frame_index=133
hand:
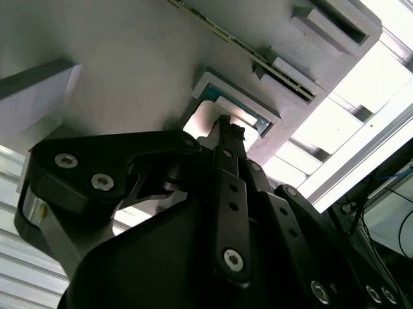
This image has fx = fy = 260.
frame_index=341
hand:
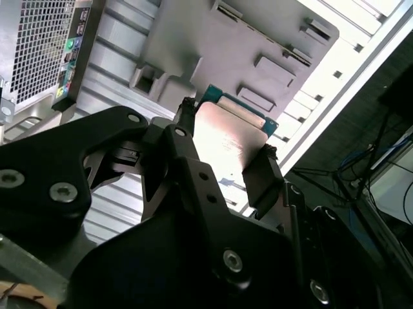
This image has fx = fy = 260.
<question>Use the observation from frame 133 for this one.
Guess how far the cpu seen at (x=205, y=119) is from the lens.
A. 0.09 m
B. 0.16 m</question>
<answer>B</answer>
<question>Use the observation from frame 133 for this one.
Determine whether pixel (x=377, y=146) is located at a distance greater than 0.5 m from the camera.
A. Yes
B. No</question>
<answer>B</answer>
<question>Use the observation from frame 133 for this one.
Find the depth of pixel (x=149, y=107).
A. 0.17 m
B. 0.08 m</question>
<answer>A</answer>
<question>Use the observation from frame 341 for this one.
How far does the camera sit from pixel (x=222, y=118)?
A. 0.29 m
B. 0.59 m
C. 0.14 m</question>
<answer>C</answer>
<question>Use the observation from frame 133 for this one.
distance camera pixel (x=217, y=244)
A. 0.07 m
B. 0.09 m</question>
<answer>A</answer>
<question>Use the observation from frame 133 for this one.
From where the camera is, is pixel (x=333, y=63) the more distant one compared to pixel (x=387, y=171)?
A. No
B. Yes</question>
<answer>A</answer>
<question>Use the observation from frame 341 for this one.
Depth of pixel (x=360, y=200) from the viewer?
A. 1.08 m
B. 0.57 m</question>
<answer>A</answer>
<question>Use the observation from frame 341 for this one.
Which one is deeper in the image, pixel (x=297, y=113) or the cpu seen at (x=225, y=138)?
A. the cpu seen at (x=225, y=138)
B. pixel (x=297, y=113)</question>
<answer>B</answer>
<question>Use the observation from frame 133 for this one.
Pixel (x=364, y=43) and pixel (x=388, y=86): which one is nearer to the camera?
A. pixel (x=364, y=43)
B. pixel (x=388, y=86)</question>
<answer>A</answer>
